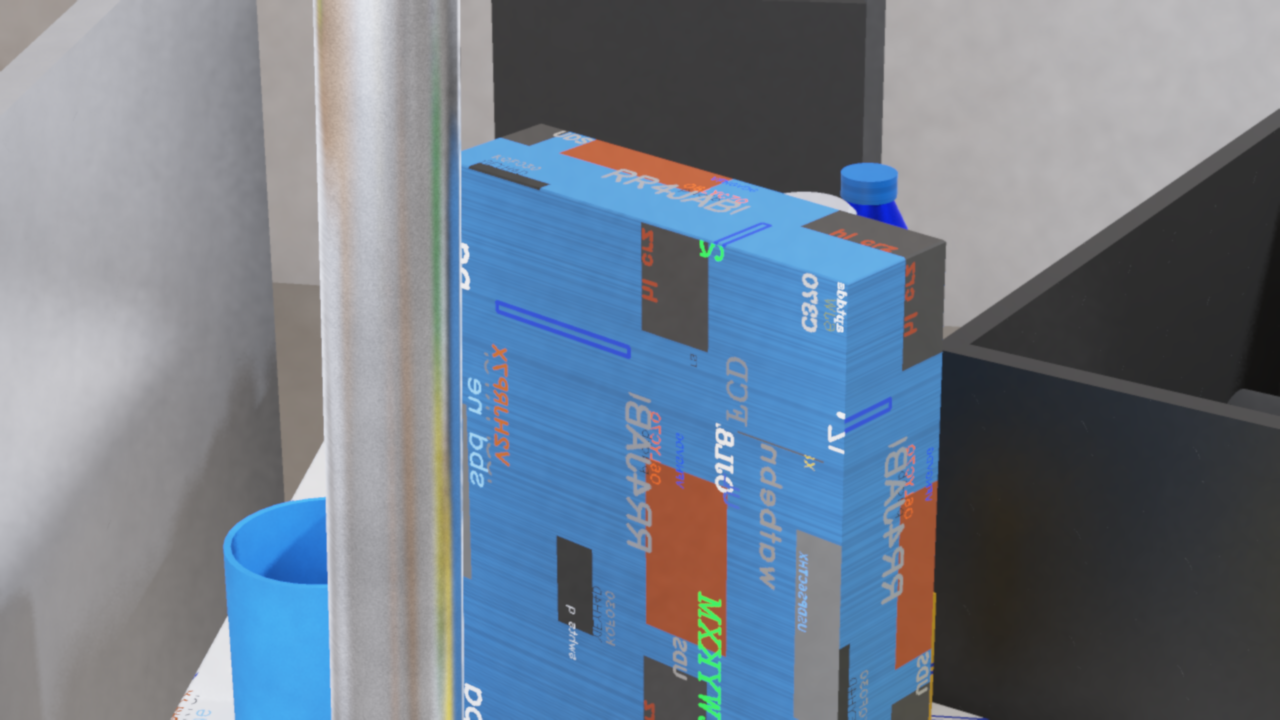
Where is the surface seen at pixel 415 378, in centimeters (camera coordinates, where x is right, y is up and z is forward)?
(-7.0, -0.6, 93.8)

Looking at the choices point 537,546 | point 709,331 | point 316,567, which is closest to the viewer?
point 709,331

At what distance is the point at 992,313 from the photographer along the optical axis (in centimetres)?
131.2

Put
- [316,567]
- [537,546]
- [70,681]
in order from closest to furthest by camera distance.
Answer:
1. [537,546]
2. [316,567]
3. [70,681]

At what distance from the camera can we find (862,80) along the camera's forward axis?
253.3 cm

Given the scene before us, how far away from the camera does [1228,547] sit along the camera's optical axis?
122.9 cm

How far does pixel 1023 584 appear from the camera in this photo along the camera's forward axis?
4.237 ft

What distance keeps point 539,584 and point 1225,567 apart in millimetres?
285

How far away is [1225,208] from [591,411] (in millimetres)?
497

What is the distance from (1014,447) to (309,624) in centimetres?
30.5

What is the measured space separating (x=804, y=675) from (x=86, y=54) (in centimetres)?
49.2

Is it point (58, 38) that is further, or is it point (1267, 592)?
point (58, 38)

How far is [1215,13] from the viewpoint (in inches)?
141.79

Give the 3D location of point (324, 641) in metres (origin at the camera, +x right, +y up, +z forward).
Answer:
(-0.129, -0.115, 1.228)

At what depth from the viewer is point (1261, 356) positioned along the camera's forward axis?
159.6 cm

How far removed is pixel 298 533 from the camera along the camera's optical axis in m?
1.297

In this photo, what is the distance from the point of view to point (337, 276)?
0.930 m

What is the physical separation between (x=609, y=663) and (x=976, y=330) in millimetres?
242

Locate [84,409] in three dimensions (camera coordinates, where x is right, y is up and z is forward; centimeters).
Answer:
(-25.8, -2.3, 139.6)

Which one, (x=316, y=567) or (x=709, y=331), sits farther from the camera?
(x=316, y=567)

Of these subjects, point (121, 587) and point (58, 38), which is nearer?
point (58, 38)

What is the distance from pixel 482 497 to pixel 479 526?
1.4 cm

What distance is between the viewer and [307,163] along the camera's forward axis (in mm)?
3896
